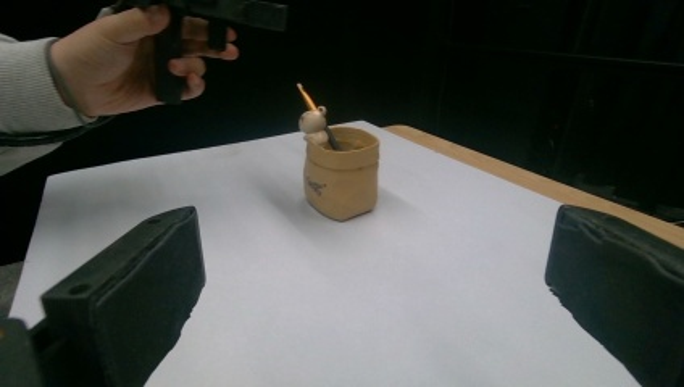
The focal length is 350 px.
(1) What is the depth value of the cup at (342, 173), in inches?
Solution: 13.2
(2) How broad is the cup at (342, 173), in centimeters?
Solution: 7.5
